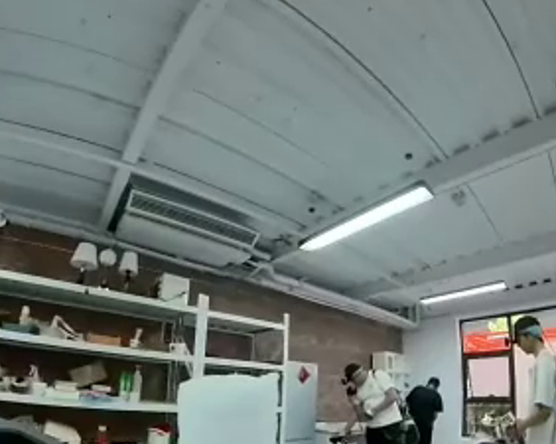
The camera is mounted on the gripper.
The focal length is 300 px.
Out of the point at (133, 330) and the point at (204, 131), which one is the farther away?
The point at (133, 330)

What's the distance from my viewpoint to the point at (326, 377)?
12.5 ft

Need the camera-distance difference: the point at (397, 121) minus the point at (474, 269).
-4.7 ft

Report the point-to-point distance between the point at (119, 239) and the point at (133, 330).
2.9 ft

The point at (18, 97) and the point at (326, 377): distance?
14.7 ft

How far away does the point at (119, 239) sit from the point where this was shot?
8.7 ft

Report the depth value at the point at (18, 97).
5.2 ft

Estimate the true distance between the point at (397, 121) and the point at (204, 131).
4.2 ft

